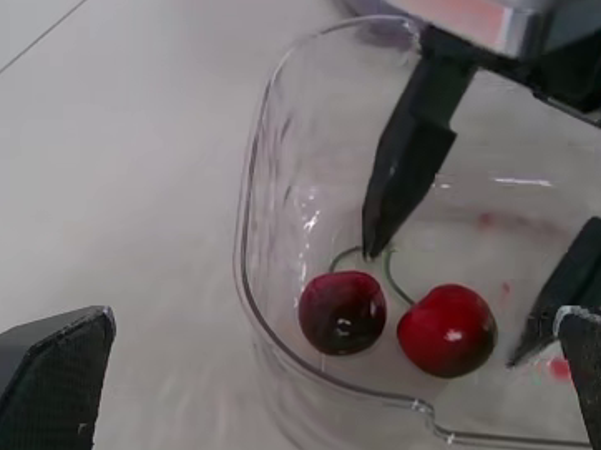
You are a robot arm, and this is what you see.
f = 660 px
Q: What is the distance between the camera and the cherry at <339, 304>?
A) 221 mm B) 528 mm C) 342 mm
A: A
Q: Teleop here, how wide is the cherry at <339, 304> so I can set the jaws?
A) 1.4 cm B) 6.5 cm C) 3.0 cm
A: C
